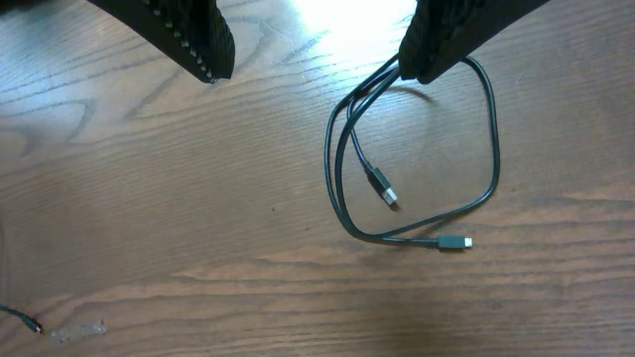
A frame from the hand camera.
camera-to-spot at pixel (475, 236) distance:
27.0 centimeters
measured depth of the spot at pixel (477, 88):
27.4 centimeters
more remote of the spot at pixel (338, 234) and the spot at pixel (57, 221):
the spot at pixel (57, 221)
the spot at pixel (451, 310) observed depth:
27.3 centimeters
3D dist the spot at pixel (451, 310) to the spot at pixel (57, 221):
45.0 centimeters
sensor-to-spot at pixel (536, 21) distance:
26.5 centimeters
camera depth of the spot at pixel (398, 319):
28.4 centimeters
